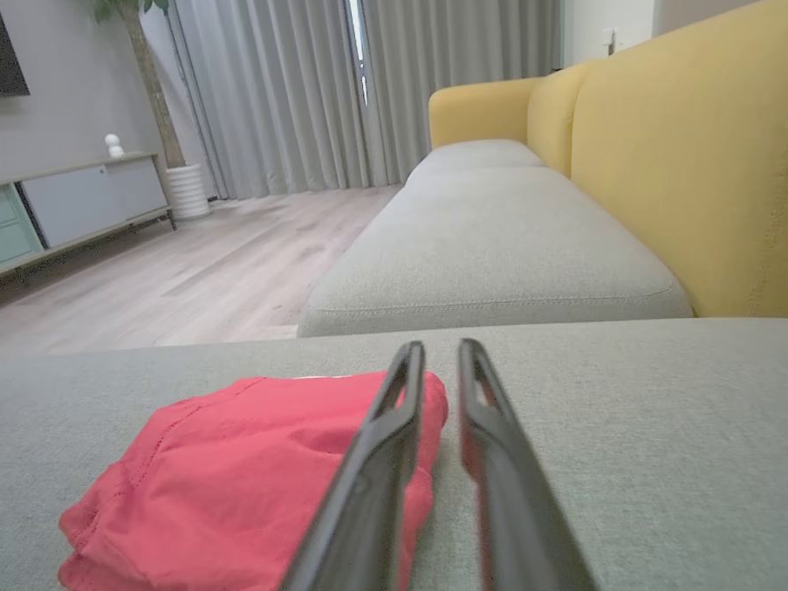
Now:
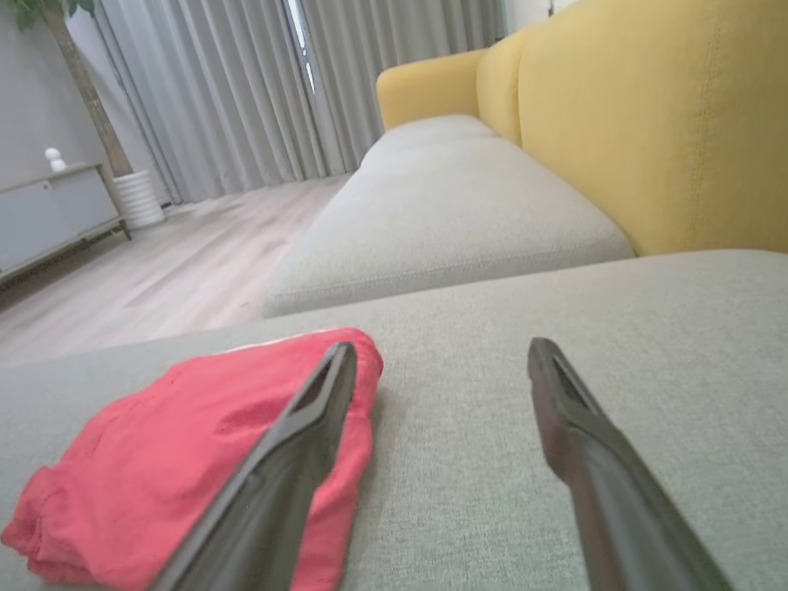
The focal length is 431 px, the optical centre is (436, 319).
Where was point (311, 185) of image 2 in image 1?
[353, 194]
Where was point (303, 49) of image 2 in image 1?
[360, 62]
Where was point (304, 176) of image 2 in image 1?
[348, 185]
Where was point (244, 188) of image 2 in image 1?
[289, 191]
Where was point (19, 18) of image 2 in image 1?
[97, 10]
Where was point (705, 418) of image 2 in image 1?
out of view
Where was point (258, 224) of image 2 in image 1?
[299, 228]
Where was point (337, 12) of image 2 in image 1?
[397, 30]
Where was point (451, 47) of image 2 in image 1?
[505, 73]
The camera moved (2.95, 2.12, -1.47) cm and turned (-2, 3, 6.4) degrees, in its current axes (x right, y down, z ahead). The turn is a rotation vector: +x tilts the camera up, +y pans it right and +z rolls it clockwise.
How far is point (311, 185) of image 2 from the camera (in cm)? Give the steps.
Match in image 1: (353, 194)
Lens distortion: small
With the camera's turn undone = (353, 194) rotated by (2, -3, -6.4) degrees = (314, 187)
Shift in x = 314 − 311 = 3 px, too small to triangulate
Depth ≈ 330.5 cm
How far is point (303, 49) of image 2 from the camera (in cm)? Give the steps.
Match in image 1: (360, 62)
Lens distortion: small
With the camera's turn undone = (360, 62) rotated by (2, -3, -6.4) degrees = (304, 50)
Shift in x = 304 − 303 = 1 px, too small to triangulate
Depth ≈ 318.7 cm
